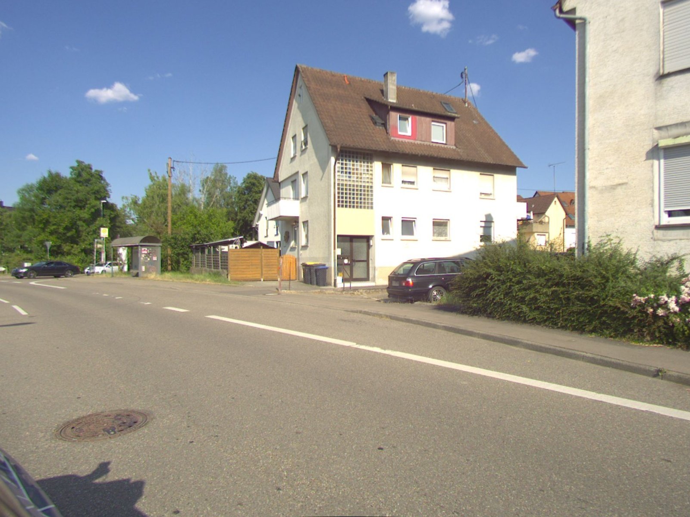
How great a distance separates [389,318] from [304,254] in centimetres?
1510

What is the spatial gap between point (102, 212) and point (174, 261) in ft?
67.1

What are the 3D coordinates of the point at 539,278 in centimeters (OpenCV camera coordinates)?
(379, 38, 833)

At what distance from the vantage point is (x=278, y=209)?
25.1m

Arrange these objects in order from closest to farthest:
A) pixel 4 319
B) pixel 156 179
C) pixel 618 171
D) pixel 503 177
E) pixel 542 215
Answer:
pixel 618 171 < pixel 4 319 < pixel 503 177 < pixel 542 215 < pixel 156 179

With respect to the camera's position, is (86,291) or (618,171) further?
(86,291)

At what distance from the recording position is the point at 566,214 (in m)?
57.0

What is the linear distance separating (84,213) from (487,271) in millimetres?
50542

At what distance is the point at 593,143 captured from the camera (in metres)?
8.83

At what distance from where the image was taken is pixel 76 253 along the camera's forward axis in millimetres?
47126

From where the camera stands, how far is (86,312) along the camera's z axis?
11.8m

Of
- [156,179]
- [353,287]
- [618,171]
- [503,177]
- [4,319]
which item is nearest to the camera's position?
[618,171]

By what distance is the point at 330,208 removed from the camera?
68.1ft

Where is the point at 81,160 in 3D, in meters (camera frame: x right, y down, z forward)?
(-30.15, -10.95, 49.75)

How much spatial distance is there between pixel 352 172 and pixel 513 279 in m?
13.6

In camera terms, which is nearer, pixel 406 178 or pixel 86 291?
pixel 86 291

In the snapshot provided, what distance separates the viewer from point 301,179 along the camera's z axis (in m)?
24.8

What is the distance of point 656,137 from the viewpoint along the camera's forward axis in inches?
316

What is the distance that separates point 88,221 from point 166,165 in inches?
820

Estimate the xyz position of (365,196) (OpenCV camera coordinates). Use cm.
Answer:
(106, -302, 2153)

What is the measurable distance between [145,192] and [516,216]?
64.5 meters

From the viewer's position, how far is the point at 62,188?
159ft

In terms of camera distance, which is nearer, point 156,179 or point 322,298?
point 322,298
